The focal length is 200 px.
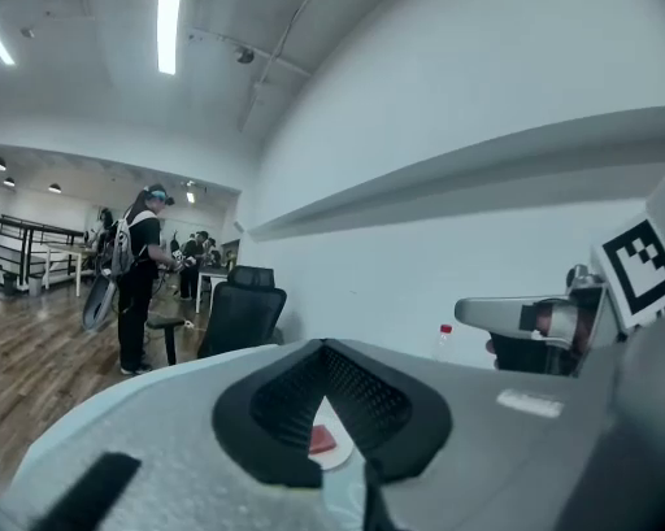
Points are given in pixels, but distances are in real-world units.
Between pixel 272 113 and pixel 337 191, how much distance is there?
224.4cm

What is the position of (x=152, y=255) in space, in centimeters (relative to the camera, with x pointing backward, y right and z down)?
(-115.1, -136.2, -5.2)

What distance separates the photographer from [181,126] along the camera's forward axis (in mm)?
2044

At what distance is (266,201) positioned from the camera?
6.583ft

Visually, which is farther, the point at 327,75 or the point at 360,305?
the point at 327,75

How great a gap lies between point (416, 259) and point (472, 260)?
0.718ft

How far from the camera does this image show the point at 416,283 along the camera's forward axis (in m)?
0.757

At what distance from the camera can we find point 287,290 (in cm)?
169.2

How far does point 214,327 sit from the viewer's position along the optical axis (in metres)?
1.127

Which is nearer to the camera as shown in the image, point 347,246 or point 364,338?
point 364,338

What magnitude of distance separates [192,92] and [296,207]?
2589 mm

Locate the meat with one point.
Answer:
(324, 442)

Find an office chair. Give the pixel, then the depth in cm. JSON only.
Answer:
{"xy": [239, 308], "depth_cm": 122.6}

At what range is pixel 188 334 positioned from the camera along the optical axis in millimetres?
2059

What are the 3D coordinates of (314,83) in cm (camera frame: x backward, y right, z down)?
(-141.7, -13.9, -172.9)

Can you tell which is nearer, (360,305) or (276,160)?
(360,305)

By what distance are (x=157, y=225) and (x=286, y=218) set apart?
1072 mm

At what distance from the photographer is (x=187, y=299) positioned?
3.327 m

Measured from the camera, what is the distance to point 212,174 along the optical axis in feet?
8.046
